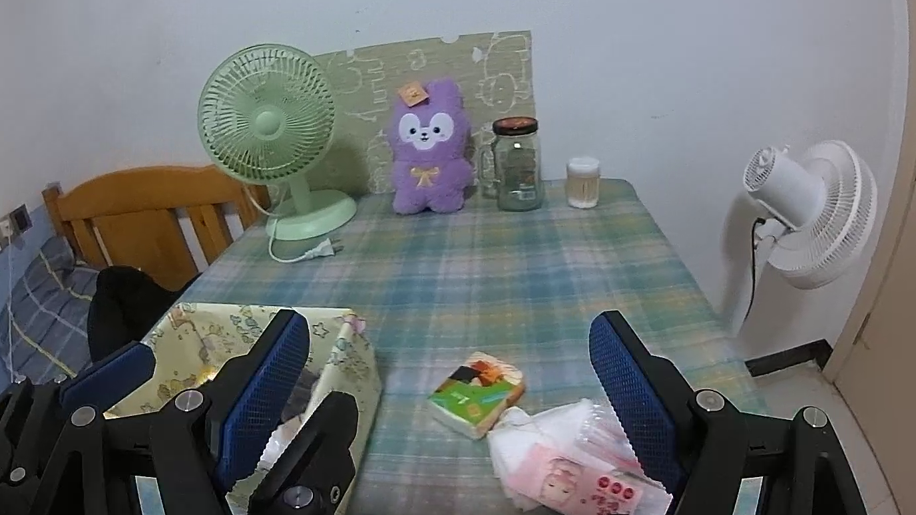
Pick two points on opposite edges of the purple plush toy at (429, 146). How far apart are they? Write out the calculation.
Physical size ~ 12.1 cm
Opposite edges: (392, 149), (465, 144)
Size in the image = sqrt((465 - 392)**2 + (149 - 144)**2) = 73 px
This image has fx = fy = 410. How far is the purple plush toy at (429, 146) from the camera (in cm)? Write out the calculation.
Depth = focal length * physical size / size in the image = 410 * 12.1 / 73 = 68.0 cm
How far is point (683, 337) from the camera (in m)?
0.35
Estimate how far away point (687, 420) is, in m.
0.06
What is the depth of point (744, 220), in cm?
73.5
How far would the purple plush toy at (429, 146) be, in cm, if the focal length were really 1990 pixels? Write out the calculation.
Depth = focal length * physical size / size in the image = 1990 * 12.1 / 73 = 329.8 cm
